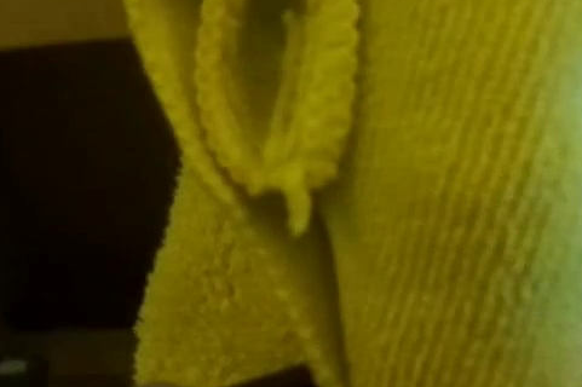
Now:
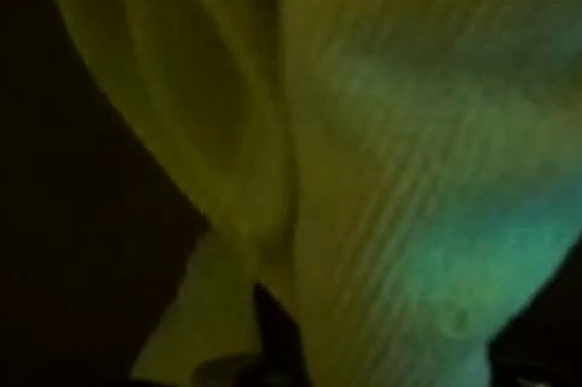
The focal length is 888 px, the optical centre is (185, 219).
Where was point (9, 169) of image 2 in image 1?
[99, 105]
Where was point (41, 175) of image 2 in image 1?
[121, 111]
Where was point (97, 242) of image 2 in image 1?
[150, 158]
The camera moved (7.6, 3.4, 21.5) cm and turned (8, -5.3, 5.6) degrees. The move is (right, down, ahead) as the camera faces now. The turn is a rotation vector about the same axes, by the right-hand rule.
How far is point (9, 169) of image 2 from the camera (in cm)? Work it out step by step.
In image 1: (99, 105)
Lens distortion: small
With the camera's turn undone = (99, 105) rotated by (-8, 5.3, -5.6) degrees = (177, 235)
Parallax in x = 177 - 9 = 168 px
Pixels from centre = 177 - 185 = -8 px
Depth = (focal length * move right - pixels from centre * move ahead) / parallax = (888 * 7.6 - (-8) * 21.5) / 168 = (6748.8 - (-172)) / 168 = 6920.8 / 168 = 41.2 cm
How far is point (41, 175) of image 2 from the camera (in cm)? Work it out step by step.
In image 1: (121, 111)
Lens distortion: small
With the camera's turn undone = (121, 111) rotated by (-8, 5.3, -5.6) degrees = (199, 238)
Parallax in x = 199 - 41 = 158 px
Pixels from centre = 199 - 185 = 14 px
Depth = (focal length * move right - pixels from centre * move ahead) / parallax = (888 * 7.6 - 14 * 21.5) / 158 = (6748.8 - 301) / 158 = 6447.8 / 158 = 40.8 cm
